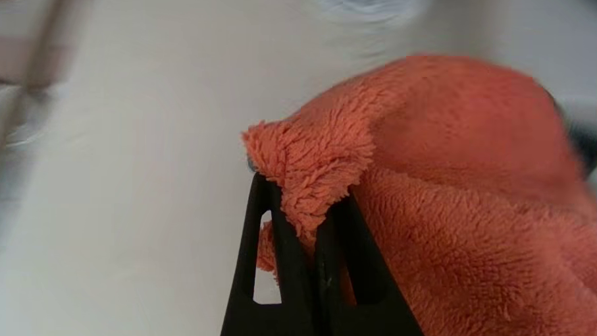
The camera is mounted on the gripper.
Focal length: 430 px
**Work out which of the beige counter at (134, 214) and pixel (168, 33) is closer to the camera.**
the beige counter at (134, 214)

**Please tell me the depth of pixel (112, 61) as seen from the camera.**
~0.254 m

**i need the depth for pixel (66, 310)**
~0.210 m

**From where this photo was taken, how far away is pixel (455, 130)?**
~0.140 m

